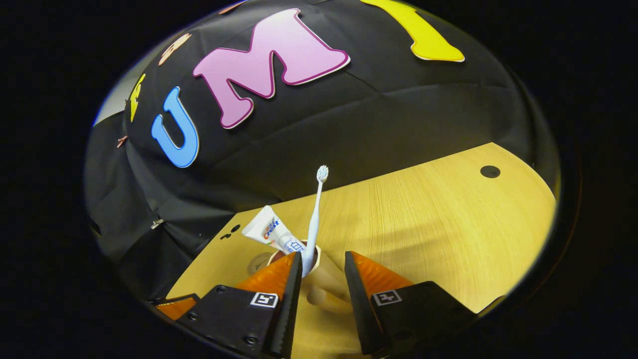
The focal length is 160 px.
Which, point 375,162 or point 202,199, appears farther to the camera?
point 202,199

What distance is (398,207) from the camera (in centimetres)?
29.0

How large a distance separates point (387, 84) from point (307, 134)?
0.731ft

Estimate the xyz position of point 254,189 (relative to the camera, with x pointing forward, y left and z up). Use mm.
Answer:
(526, 226, -21)

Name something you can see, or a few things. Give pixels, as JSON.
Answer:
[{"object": "cup", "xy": [324, 279]}]

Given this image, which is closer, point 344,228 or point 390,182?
point 344,228

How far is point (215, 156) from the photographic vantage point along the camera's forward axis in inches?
16.94

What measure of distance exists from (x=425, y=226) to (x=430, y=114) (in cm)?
27.4

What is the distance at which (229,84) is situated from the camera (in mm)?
271

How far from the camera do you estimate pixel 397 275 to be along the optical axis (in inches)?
3.34

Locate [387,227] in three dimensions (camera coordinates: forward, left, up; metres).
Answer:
(0.261, -0.122, -0.089)

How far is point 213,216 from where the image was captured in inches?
25.79

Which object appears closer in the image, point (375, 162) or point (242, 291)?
point (242, 291)

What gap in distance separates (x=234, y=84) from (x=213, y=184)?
42.9 cm

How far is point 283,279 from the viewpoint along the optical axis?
9.0cm

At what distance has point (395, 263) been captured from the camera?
0.618 feet

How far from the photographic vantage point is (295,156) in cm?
40.5

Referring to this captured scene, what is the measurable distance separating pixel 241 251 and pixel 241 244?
0.152 feet
